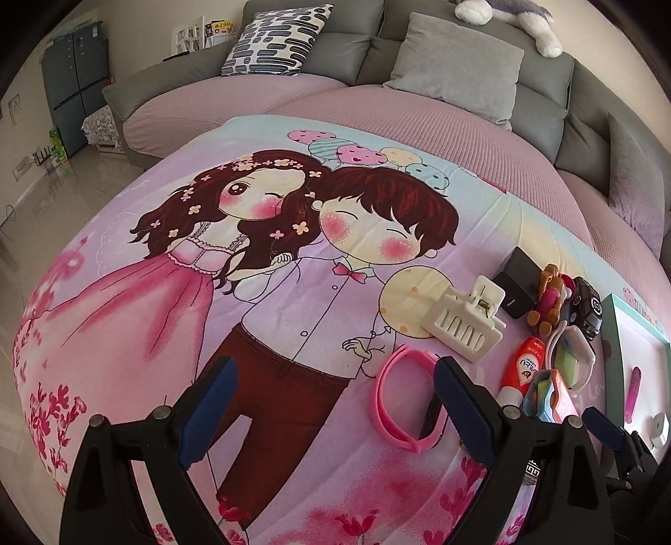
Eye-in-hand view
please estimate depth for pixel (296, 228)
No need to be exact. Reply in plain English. About 212 millimetres from the camera.
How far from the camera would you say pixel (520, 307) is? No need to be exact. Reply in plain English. I'd estimate 172 millimetres.
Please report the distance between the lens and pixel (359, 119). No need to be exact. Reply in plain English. Around 402 millimetres.
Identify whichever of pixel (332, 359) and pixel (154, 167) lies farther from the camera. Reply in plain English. That's pixel (154, 167).
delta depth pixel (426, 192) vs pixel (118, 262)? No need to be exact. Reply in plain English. Roughly 80 millimetres farther from the camera.
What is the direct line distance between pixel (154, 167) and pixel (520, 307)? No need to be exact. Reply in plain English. I'd say 453 millimetres.
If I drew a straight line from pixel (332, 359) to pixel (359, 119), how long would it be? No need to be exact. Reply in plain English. Roughly 438 millimetres in a straight line.
